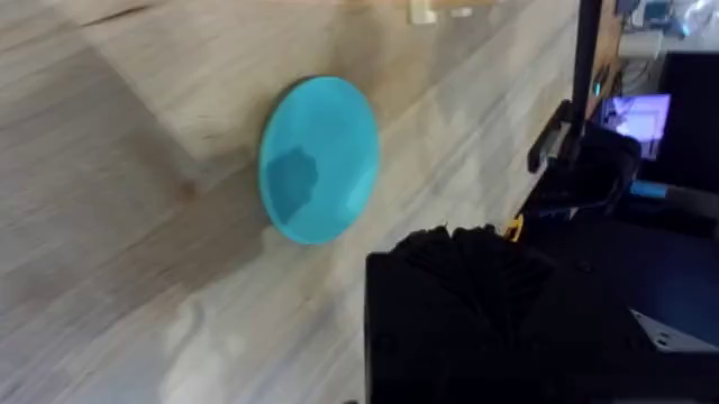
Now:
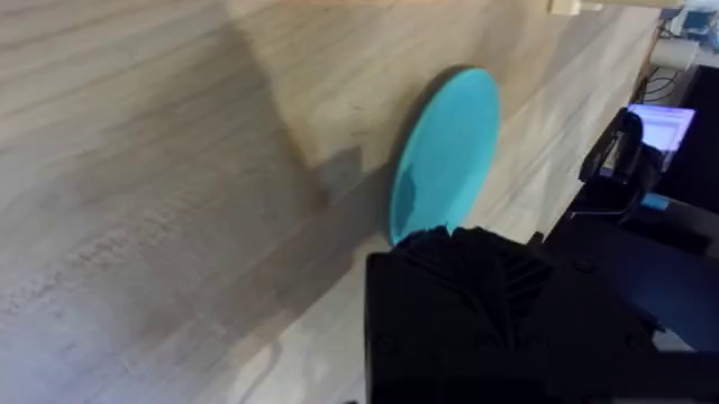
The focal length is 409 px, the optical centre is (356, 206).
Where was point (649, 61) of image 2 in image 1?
[617, 54]
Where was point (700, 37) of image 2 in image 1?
[662, 26]
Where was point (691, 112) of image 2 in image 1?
[667, 98]
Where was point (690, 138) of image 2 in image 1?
[674, 123]
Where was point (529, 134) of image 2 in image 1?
[433, 129]
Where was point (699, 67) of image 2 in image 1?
[668, 55]
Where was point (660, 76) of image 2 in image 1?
[632, 68]
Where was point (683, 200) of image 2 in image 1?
[680, 185]
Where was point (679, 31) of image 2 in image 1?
[641, 24]
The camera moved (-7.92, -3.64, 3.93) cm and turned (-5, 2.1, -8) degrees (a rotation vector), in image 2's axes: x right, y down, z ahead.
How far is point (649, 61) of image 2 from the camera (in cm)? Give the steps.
Match in image 1: (617, 54)
Lens distortion: small
Corrected for the turn = (617, 54) rotated by (5, -2.1, 8) degrees = (626, 54)
Parallax in x = 626 - 649 = -23 px
Pixels from centre = 626 - 356 = 270 px
Depth = (focal length * move right - pixels from centre * move ahead) / parallax = (409 * (-7.92) - 270 * 3.93) / (-23) = (-3239.28 - 1061.1) / (-23) = -4300.38 / (-23) = 187.0 cm
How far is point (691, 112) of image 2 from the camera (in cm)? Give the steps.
Match in image 1: (667, 98)
Lens distortion: small
Corrected for the turn = (667, 98) rotated by (5, -2.1, 8) degrees = (665, 106)
Parallax in x = 665 - 691 = -26 px
Pixels from centre = 665 - 356 = 309 px
Depth = (focal length * move right - pixels from centre * move ahead) / parallax = (409 * (-7.92) - 309 * 3.93) / (-26) = (-3239.28 - 1214.37) / (-26) = -4453.65 / (-26) = 171.3 cm
